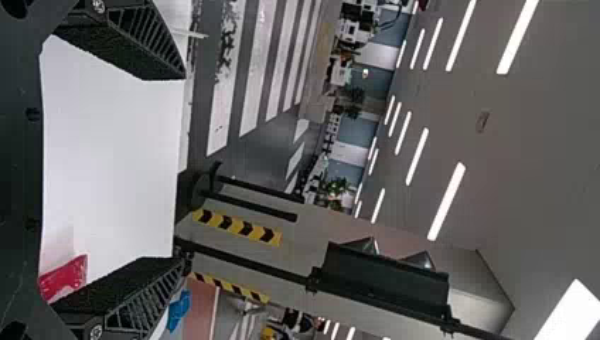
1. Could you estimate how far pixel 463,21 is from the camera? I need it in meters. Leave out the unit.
5.67
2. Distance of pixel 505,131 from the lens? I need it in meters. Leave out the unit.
3.18
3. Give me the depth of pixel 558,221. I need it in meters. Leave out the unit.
2.15
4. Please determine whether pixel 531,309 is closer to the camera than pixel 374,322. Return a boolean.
true
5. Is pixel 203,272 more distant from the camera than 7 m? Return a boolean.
false
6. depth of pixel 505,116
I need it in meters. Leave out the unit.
3.25
